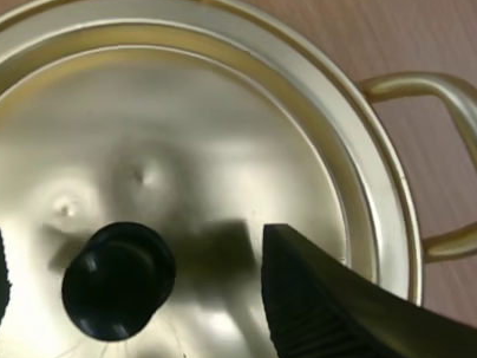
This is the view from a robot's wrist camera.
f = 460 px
Input: To pick up the black knob, how wide is it across?
A) 1.3 in B) 1.9 in
Output: A
Input: Need the closer of the lid and the black knob to the camera.
A) the black knob B) the lid
Output: A
